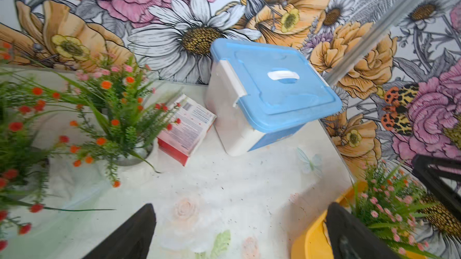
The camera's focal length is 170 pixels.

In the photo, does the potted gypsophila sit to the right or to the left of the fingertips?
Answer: left
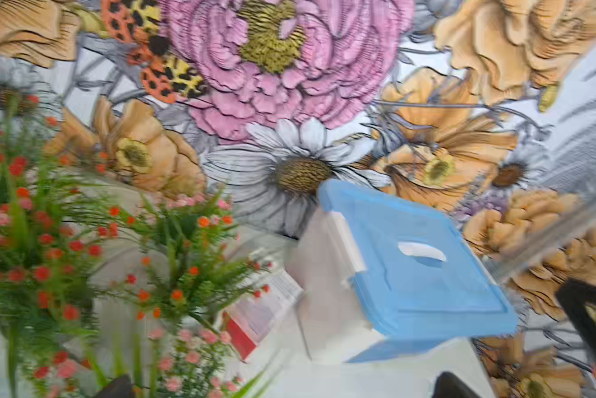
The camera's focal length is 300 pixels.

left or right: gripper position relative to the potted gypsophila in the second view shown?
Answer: right
